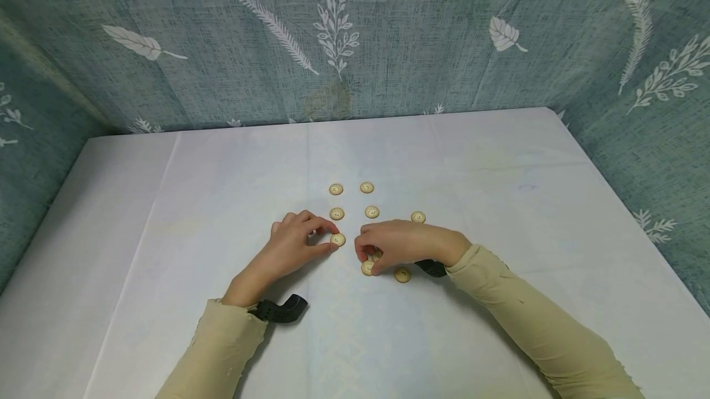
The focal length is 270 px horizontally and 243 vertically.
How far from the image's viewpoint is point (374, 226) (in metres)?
0.387

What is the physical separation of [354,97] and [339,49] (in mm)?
103

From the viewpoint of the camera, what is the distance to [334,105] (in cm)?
55.9

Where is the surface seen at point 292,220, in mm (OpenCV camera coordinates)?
(-113, 37, 423)

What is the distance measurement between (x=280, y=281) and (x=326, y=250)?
0.085 metres

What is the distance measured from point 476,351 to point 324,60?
0.561 m

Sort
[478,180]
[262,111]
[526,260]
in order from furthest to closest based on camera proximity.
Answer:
[262,111]
[478,180]
[526,260]

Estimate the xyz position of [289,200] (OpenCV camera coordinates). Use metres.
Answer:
(-0.130, 0.002, 0.472)

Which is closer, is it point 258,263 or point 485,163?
point 258,263

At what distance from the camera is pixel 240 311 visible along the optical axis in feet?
1.027

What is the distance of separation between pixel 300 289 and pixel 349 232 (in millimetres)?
121

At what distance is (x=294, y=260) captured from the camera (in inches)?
14.35

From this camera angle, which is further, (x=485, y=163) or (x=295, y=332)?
(x=485, y=163)

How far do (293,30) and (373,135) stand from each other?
244 mm

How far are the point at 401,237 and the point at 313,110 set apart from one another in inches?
14.96

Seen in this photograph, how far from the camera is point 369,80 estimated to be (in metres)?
0.529

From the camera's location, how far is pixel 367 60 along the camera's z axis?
49.8 centimetres

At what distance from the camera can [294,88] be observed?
522 mm

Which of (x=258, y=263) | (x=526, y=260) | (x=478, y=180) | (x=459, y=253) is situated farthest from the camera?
(x=478, y=180)

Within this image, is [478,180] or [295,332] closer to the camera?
[295,332]

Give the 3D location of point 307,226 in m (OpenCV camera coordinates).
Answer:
(-0.083, 0.044, 0.391)

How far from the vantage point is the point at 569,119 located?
59.4 centimetres

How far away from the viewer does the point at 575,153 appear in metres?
0.539
